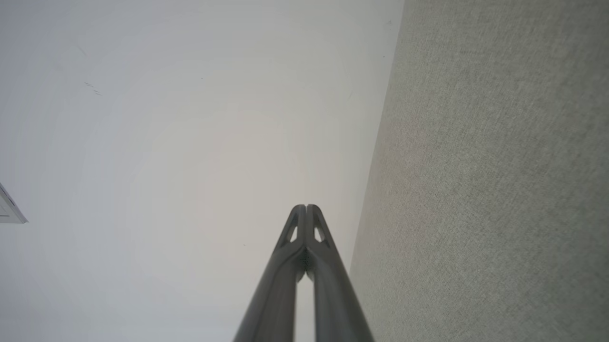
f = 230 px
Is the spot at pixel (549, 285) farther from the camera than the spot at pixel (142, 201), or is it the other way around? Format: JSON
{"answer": "spot at pixel (142, 201)"}
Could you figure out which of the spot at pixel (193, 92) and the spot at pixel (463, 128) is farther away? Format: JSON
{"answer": "spot at pixel (193, 92)"}
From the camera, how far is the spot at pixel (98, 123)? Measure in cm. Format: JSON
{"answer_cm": 52.3}
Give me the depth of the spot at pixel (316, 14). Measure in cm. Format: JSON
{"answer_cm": 48.7}
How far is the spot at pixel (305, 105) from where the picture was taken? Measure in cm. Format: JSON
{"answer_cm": 56.1}
